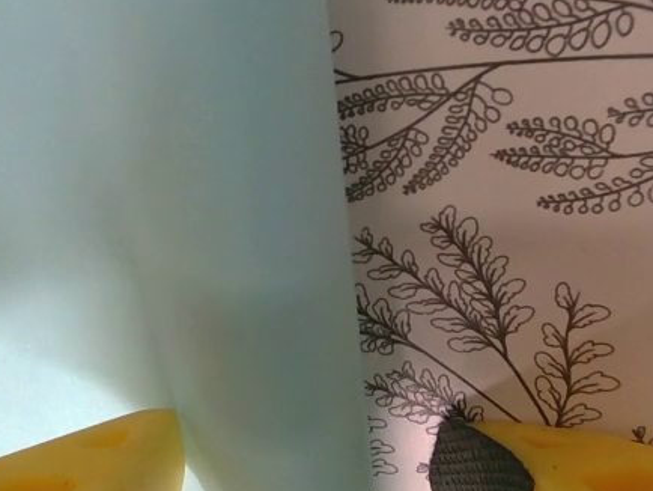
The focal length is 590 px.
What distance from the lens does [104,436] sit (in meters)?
0.081

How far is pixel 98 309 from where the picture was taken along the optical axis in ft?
0.321

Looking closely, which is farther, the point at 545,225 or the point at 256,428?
the point at 256,428

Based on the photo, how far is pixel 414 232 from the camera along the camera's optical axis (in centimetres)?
7.7

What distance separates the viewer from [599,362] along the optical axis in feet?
0.256

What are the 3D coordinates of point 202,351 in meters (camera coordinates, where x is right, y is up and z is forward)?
(-0.019, -0.016, 0.091)

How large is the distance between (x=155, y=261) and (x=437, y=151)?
0.148 feet

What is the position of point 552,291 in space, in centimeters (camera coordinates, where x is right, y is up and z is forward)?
(2.9, -0.6, 7.5)

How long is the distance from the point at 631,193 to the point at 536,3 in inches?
0.96

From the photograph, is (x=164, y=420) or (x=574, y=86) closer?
(x=574, y=86)

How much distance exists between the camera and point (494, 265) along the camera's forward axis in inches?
2.99

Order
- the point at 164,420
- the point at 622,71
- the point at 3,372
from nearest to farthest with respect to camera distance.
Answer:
the point at 622,71 → the point at 164,420 → the point at 3,372

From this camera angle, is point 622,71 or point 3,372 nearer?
point 622,71

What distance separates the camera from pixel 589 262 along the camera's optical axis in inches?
2.85

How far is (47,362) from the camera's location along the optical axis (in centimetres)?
10.6

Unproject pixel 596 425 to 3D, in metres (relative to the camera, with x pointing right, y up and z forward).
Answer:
(0.037, -0.025, 0.082)

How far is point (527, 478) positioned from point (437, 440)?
1.9 centimetres

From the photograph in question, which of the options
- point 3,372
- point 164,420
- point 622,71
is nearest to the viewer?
point 622,71

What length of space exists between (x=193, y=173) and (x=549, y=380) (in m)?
0.056

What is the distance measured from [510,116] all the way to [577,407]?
4.2 centimetres

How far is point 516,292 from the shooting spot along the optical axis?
77 mm

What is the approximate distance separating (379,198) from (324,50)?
0.065ft

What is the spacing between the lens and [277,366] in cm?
8.7
